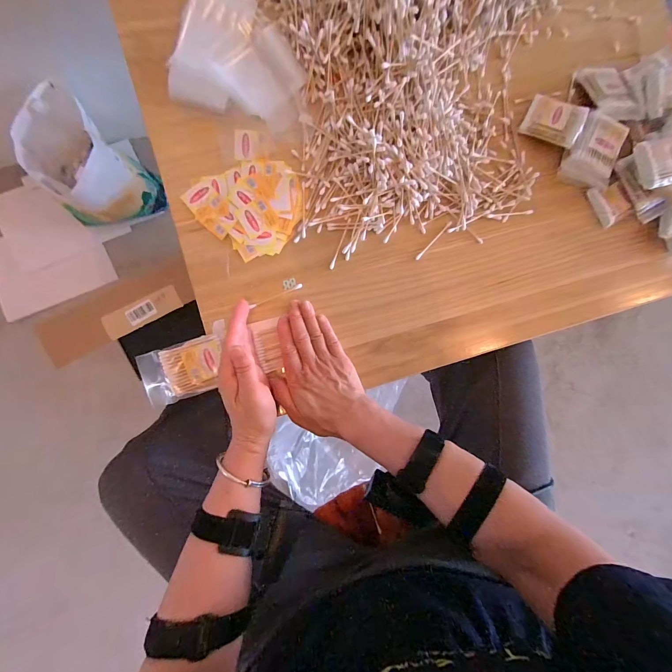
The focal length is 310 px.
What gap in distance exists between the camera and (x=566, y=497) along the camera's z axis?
3.316 ft

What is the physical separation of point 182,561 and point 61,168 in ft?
3.72

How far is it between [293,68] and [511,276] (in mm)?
412

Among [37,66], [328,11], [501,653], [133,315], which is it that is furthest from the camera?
[37,66]

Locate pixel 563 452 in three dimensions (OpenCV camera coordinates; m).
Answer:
(0.763, 0.391, 1.026)

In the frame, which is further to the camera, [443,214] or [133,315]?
[133,315]

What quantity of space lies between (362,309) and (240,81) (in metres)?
0.33

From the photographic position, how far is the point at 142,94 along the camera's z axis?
384 mm

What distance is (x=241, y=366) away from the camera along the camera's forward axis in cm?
31.8

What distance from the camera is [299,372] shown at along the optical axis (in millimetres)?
371

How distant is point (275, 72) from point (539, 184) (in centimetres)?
39.3

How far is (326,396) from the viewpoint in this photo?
356 millimetres

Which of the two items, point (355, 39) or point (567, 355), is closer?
point (355, 39)

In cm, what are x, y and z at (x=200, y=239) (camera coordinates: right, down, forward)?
(-17.5, -12.5, 39.4)

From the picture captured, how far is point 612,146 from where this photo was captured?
42.3 cm

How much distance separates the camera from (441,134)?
0.40 m

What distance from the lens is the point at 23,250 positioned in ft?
3.78

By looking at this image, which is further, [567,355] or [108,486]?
[567,355]

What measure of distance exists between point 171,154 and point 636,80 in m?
0.66

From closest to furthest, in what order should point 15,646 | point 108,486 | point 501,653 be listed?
point 501,653
point 108,486
point 15,646

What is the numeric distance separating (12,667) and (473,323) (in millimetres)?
1835

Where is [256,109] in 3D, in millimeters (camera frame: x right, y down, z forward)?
(-102, -291, 393)

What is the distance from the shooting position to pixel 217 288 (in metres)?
0.40
